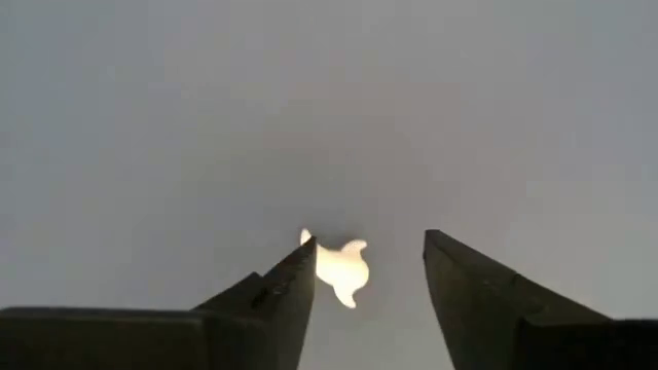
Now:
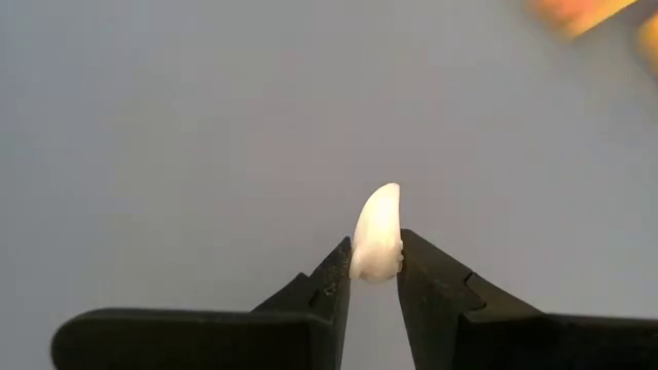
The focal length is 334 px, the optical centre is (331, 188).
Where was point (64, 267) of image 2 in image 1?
[267, 88]
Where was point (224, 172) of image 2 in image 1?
[401, 15]
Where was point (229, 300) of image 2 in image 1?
[398, 140]
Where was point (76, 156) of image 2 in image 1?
out of view
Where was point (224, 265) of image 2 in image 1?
[396, 108]
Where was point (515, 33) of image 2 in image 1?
out of view
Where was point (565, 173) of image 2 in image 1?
out of view
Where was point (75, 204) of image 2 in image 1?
[272, 28]
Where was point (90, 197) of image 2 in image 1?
[285, 24]
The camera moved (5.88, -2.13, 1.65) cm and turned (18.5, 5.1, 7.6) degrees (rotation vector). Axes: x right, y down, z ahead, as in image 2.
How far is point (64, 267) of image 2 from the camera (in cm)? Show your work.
Match in image 1: (267, 88)
Lens distortion: small
Without the rotation = (267, 88) rotated by (-18.5, -5.1, -7.6) degrees = (233, 209)
Parallax in x = 233 − 64 = 169 px
Pixels from centre = 233 − 331 = -98 px
Depth = (focal length × move right − pixels from centre × move ahead) / parallax = (334 × 5.88 − (-98) × 1.65) / 169 = (1963.92 − (-161.7)) / 169 = 2125.62 / 169 = 12.6 cm
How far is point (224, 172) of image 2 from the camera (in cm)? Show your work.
Match in image 1: (401, 15)
Lens distortion: small
Without the rotation = (401, 15) rotated by (-18.5, -5.1, -7.6) degrees = (351, 132)
Parallax in x = 351 − 224 = 127 px
Pixels from centre = 351 − 331 = 20 px
Depth = (focal length × move right − pixels from centre × move ahead) / parallax = (334 × 5.88 − 20 × 1.65) / 127 = (1963.92 − 33) / 127 = 1930.92 / 127 = 15.2 cm
